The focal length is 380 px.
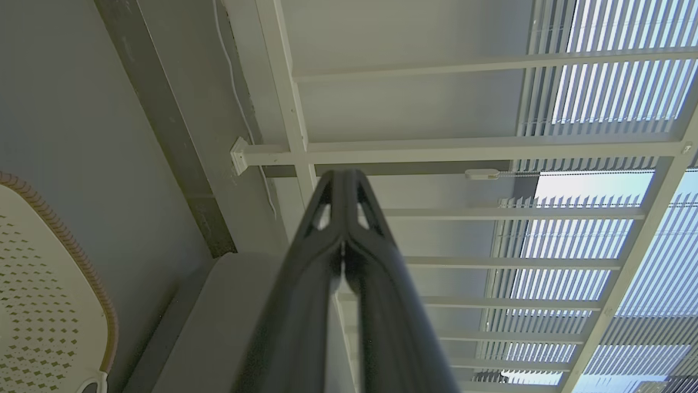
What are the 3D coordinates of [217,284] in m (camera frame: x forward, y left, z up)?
(0.689, 0.240, -0.160)

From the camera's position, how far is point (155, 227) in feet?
2.284

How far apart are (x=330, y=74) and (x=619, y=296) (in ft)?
3.404

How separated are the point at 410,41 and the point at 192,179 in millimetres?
609

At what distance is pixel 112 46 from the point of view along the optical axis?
56.8 cm

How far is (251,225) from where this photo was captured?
3.212ft

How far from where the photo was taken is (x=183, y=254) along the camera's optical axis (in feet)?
2.592

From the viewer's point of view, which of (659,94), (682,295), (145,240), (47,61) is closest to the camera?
(47,61)

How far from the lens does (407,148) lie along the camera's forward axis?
829 mm

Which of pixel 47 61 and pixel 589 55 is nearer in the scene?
pixel 47 61

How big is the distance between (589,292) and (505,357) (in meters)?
0.445

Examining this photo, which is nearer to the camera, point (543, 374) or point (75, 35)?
point (75, 35)

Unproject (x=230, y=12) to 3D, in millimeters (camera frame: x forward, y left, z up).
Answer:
(860, 288, 448)

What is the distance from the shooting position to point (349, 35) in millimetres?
904

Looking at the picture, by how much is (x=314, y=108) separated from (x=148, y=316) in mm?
654

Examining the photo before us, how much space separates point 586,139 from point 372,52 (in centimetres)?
52.1

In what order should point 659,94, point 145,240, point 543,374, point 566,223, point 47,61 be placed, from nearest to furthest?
point 47,61 → point 145,240 → point 659,94 → point 566,223 → point 543,374

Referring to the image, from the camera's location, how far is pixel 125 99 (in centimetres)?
60.5

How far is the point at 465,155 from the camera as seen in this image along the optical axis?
82.6 cm

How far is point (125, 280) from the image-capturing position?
622 mm

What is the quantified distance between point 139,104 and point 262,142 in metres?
0.435

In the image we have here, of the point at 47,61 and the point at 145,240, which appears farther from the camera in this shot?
the point at 145,240

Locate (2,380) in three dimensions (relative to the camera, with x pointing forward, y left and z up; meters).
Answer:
(0.401, 0.388, -0.208)
